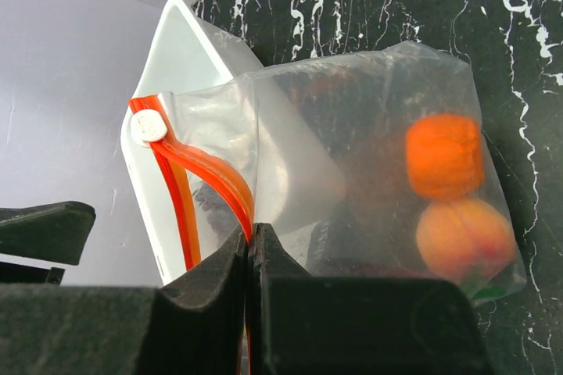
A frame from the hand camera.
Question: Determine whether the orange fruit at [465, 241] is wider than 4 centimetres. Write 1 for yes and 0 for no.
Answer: 1

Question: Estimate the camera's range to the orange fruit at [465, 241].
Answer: The orange fruit at [465, 241] has a depth from the camera of 25.9 centimetres.

